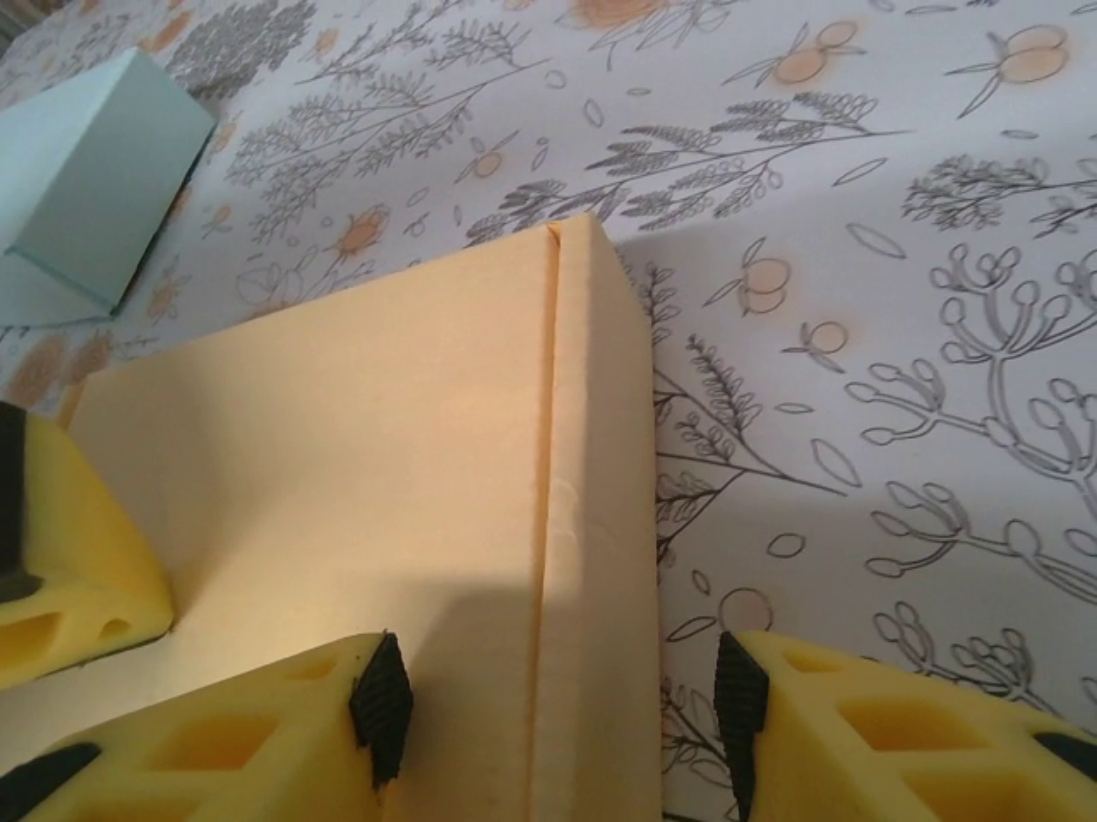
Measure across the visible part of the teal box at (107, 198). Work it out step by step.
Real size: about 10.5 cm
Edges: (107, 64), (107, 314)
Size in the image = 314 - 64 = 250 px
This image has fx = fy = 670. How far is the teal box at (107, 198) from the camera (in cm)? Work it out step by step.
Distance from the camera = focal length * real size / size in the image = 670 * 10.5 / 250 = 28.1 cm
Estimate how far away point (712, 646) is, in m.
0.116
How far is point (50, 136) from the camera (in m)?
0.275
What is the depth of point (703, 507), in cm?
12.7
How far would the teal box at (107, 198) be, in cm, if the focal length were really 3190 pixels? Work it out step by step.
Distance from the camera = focal length * real size / size in the image = 3190 * 10.5 / 250 = 134.0 cm
